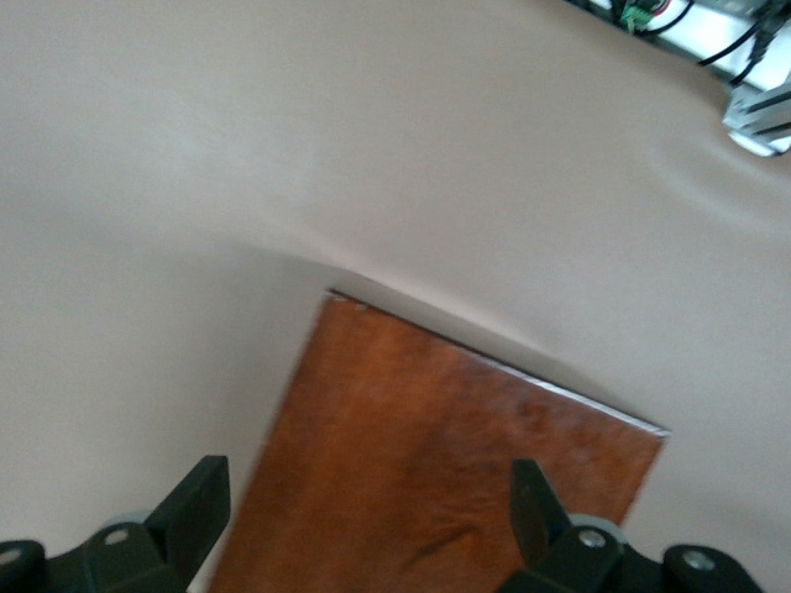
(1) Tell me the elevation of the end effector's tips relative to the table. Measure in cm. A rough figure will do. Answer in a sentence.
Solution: I'd estimate 37 centimeters.
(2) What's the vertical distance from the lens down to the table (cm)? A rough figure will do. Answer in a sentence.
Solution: It's 53 centimeters up.
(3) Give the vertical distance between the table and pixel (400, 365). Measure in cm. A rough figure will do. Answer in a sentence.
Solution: Its height is 21 centimeters.
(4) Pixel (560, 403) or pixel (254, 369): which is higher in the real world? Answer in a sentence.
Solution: It's pixel (560, 403).
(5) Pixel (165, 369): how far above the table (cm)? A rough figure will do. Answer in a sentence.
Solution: It's 0 centimeters up.
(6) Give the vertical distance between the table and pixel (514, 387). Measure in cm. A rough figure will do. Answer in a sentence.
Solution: It's 21 centimeters up.
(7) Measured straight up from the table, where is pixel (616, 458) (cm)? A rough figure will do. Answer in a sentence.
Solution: Its height is 21 centimeters.
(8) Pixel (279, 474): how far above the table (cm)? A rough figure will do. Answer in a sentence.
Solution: Its height is 21 centimeters.
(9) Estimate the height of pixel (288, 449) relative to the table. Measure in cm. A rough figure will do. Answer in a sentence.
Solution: It's 21 centimeters up.
